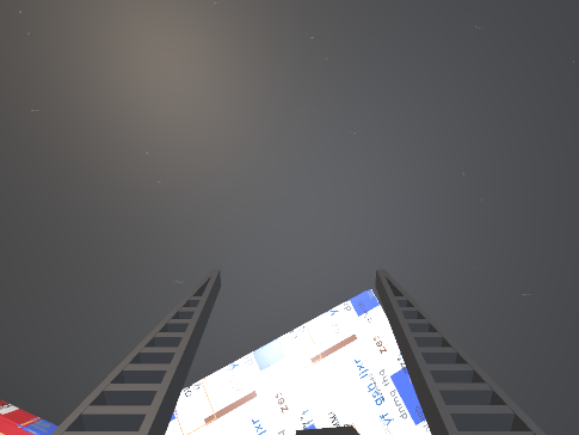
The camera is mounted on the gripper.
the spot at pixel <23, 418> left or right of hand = left
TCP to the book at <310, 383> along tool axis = 5.2 cm
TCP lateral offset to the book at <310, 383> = 0.9 cm to the right
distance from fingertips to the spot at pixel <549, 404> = 26.1 cm
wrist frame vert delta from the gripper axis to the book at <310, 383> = 11.7 cm down
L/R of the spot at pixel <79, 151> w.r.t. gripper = left
